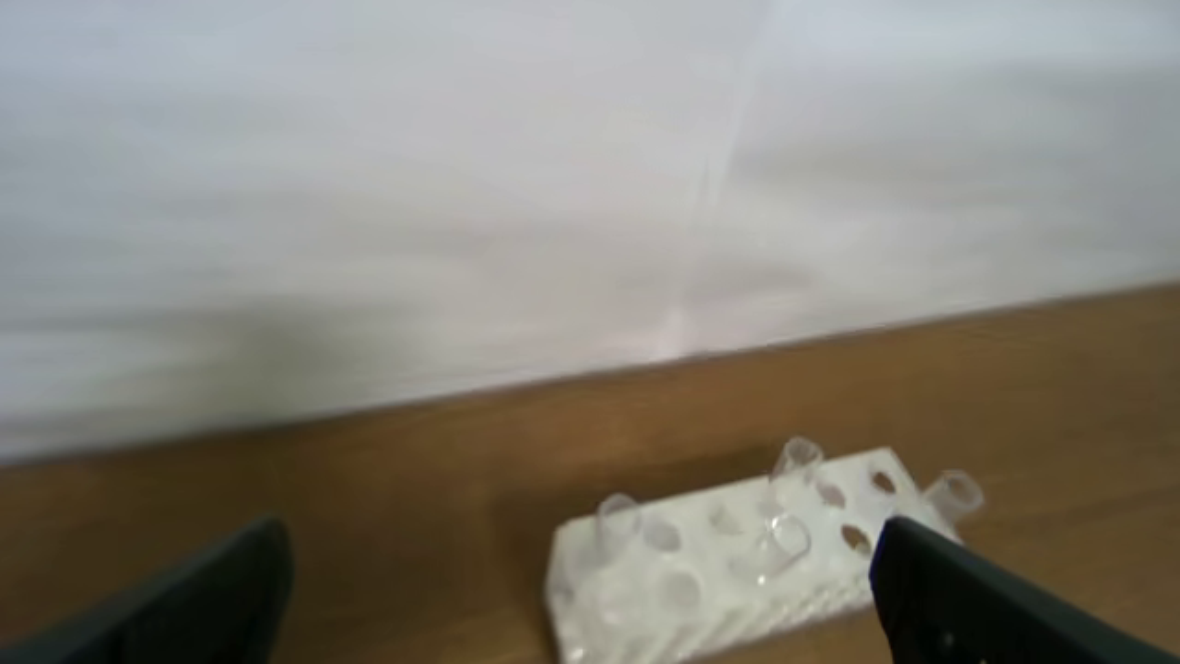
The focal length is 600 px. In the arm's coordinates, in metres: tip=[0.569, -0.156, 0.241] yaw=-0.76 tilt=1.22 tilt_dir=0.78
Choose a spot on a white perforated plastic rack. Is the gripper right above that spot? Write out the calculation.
White perforated plastic rack: at (694, 572)
Where the gripper would land: below the image
Error right in the image ≈ 0.061 m
Error up in the image ≈ 0.061 m
Image right, in the arm's axes = (cos(yaw), sin(yaw)) = (cos(-0.76), sin(-0.76)) = (0.725, -0.689)
Image up, in the arm's axes = (-sin(yaw), cos(yaw)) = (0.689, 0.725)
Move = error right × image right + error up × image up = 0.061 × (0.725, -0.689) + 0.061 × (0.689, 0.725) = (0.086, 0.002) m
Target = tip + move = (0.569, -0.156) + (0.086, 0.002) = (0.655, -0.154) m
Distance to move = √(0.086² + 0.002²) = 0.086 m
Lined up (within 0.02 m)? 0.086 ≥ 0.02, so no
